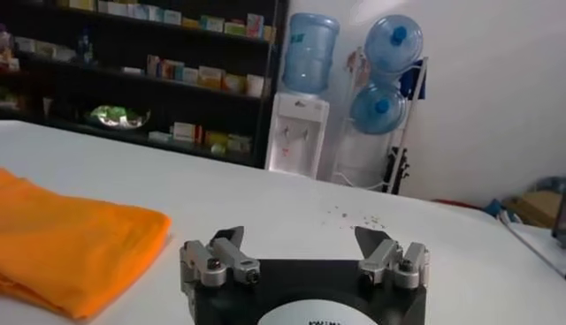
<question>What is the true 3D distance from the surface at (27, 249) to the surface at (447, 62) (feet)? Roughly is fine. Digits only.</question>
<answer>7</answer>
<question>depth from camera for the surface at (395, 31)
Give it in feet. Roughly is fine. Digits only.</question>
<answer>4</answer>
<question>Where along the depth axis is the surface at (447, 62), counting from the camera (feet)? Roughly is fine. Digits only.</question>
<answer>6</answer>
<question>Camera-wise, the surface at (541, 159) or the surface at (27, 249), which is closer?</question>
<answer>surface at (27, 249)</answer>
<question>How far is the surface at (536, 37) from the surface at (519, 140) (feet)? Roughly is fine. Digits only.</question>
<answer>2</answer>
